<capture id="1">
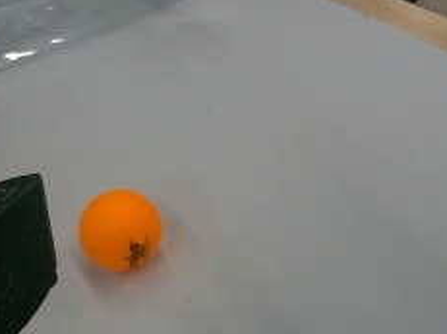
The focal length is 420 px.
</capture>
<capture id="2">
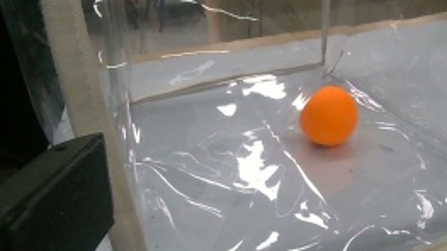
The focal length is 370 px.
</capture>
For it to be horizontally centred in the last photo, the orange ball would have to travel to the left.
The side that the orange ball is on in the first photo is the left.
